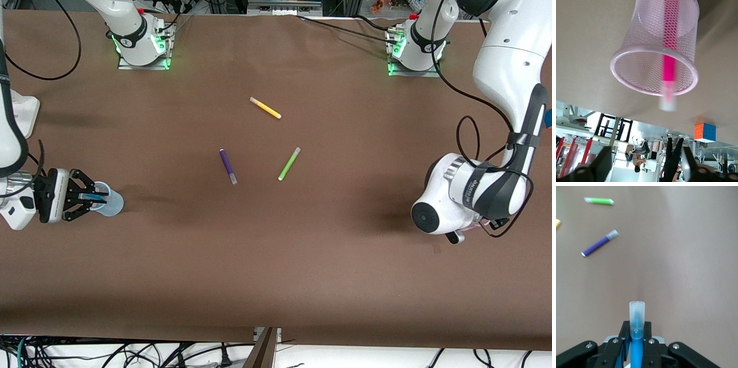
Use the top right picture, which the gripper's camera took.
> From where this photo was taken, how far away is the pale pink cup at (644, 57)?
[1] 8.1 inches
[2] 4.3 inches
1
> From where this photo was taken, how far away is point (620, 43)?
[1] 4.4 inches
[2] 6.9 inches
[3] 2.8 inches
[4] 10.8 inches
4
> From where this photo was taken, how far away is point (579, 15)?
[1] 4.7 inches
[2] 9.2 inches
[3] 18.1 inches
2
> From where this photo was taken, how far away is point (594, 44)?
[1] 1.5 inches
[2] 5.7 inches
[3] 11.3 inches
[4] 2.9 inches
3
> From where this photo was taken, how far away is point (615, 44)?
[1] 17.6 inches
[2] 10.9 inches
2
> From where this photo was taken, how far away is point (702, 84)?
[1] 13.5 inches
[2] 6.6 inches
1
